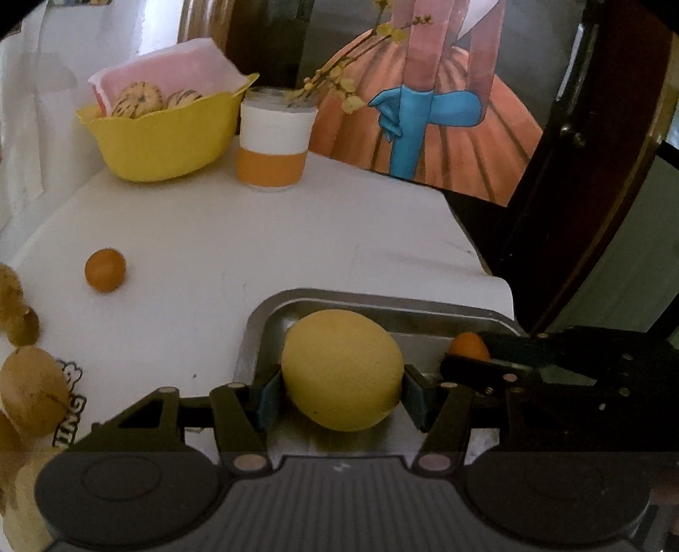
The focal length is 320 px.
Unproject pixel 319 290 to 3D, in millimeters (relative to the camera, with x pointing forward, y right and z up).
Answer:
(212, -15, 3)

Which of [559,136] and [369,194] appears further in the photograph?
[559,136]

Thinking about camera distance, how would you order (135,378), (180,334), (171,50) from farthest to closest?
1. (171,50)
2. (180,334)
3. (135,378)

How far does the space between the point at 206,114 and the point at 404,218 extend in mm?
242

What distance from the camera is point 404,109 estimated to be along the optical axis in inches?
22.81

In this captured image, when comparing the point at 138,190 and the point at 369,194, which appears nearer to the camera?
the point at 138,190

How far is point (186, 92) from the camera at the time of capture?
0.234 m

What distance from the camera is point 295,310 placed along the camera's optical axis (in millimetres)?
203

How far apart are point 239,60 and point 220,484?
56.7 centimetres

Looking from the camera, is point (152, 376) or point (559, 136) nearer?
point (152, 376)

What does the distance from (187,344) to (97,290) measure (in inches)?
3.42

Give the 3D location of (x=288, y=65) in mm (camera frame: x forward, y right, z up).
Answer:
(503, -107, 463)

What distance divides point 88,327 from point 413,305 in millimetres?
227

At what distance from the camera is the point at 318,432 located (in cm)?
15.3

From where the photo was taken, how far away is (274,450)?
0.459 ft

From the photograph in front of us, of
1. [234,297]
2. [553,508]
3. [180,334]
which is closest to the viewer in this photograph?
[553,508]

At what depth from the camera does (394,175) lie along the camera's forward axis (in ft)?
2.272

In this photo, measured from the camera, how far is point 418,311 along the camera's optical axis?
8.42 inches

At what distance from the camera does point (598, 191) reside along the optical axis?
1.776 feet

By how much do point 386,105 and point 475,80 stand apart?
215 mm

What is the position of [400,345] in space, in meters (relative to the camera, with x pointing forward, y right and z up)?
(0.206, 0.039, -0.033)

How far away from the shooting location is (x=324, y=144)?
25.07 inches

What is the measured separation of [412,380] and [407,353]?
7.7cm
